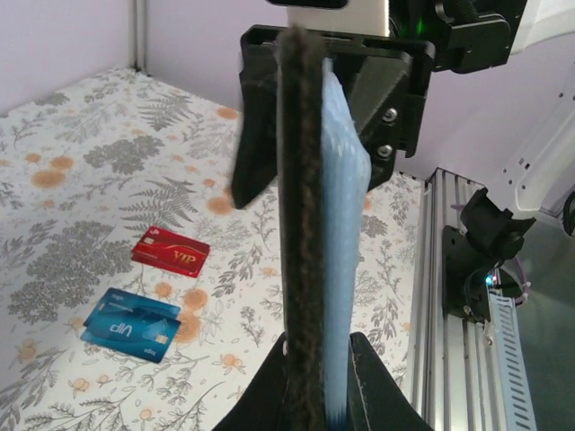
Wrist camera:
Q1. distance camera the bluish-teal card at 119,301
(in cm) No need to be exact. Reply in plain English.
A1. The distance from the camera to the bluish-teal card at 119,301 is 45 cm.

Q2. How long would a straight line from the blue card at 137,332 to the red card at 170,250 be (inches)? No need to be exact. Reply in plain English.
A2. Straight-line distance, the blue card at 137,332 to the red card at 170,250: 5 in.

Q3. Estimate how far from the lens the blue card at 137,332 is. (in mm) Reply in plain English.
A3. The distance between the lens and the blue card at 137,332 is 428 mm.

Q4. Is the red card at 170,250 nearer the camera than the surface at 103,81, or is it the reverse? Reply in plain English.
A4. Of the red card at 170,250 and the surface at 103,81, the one in front from the camera's view is the red card at 170,250.

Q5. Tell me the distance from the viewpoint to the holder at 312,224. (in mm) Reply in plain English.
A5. The camera is separated from the holder at 312,224 by 55 mm.

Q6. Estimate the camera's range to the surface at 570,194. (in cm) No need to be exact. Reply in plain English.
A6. From where the picture was taken, the surface at 570,194 is about 78 cm away.

